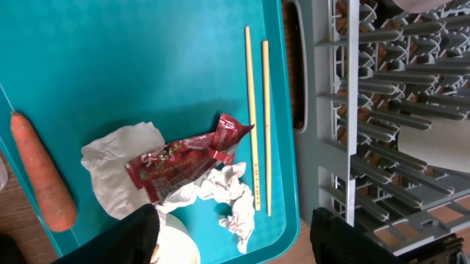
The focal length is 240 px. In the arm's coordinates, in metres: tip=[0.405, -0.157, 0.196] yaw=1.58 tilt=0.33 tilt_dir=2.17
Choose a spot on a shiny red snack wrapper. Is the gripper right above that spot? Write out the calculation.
Shiny red snack wrapper: at (169, 167)
Spot straight below the gripper: (188, 117)
Gap right in the picture ~ -0.025 m
Gap up in the picture ~ -0.047 m
Picture right, in the arm's axes = (cos(yaw), sin(yaw)) = (cos(1.58), sin(1.58)) = (-0.009, 1.000)
Picture up, in the arm's axes = (-sin(yaw), cos(yaw)) = (-1.000, -0.009)
Move = gap right * picture right + gap up * picture up = -0.025 * (-0.009, 1.000) + (-0.047) * (-1.000, -0.009) = (0.047, -0.025) m
Goal = tip + move = (0.405, -0.157) + (0.047, -0.025) = (0.452, -0.182) m
Distance to move = sqrt(0.047**2 + (-0.025)**2) = 0.053 m
Lined up (within 0.02 m)? 0.053 >= 0.02, so no
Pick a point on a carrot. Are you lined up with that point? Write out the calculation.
Carrot: at (57, 208)
Spot straight below the gripper: (188, 117)
Gap right in the picture ~ -0.138 m
Gap up in the picture ~ -0.083 m
Picture right, in the arm's axes = (cos(yaw), sin(yaw)) = (cos(1.58), sin(1.58)) = (-0.009, 1.000)
Picture up, in the arm's axes = (-sin(yaw), cos(yaw)) = (-1.000, -0.009)
Move = gap right * picture right + gap up * picture up = -0.138 * (-0.009, 1.000) + (-0.083) * (-1.000, -0.009) = (0.084, -0.137) m
Goal = tip + move = (0.405, -0.157) + (0.084, -0.137) = (0.489, -0.294) m
Distance to move = sqrt(0.084**2 + (-0.137)**2) = 0.161 m
Lined up (within 0.02 m)? 0.161 >= 0.02, so no
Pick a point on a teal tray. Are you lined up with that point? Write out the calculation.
Teal tray: at (113, 63)
Spot straight below the gripper: (188, 117)
Gap right in the picture ~ -0.072 m
Gap up in the picture ~ 0.060 m
Picture right, in the arm's axes = (cos(yaw), sin(yaw)) = (cos(1.58), sin(1.58)) = (-0.009, 1.000)
Picture up, in the arm's axes = (-sin(yaw), cos(yaw)) = (-1.000, -0.009)
Move = gap right * picture right + gap up * picture up = -0.072 * (-0.009, 1.000) + 0.060 * (-1.000, -0.009) = (-0.059, -0.073) m
Goal = tip + move = (0.405, -0.157) + (-0.059, -0.073) = (0.346, -0.230) m
Distance to move = sqrt((-0.059)**2 + (-0.073)**2) = 0.094 m
Lined up (within 0.02 m)? 0.094 >= 0.02, so no
